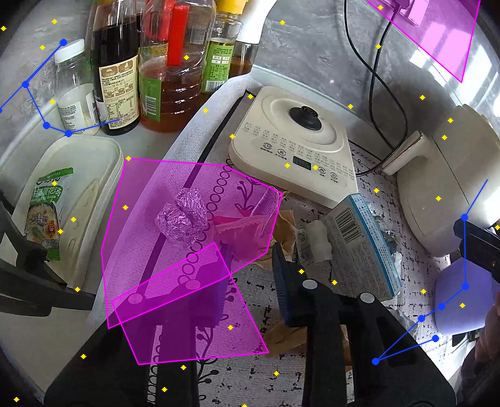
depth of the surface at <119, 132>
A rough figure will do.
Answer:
19 cm
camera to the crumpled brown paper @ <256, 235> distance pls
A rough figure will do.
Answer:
11 cm
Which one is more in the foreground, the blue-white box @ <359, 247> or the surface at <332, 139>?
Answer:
the blue-white box @ <359, 247>
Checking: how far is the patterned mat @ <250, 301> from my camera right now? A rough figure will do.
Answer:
15 cm
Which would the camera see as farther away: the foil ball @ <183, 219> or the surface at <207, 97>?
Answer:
the surface at <207, 97>
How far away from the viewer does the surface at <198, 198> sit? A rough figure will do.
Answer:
14 cm
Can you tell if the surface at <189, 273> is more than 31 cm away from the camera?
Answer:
no
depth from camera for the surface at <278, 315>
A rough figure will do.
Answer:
15 cm
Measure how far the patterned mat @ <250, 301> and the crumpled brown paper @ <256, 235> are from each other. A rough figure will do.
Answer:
7 cm
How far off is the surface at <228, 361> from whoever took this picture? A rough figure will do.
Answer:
11 cm
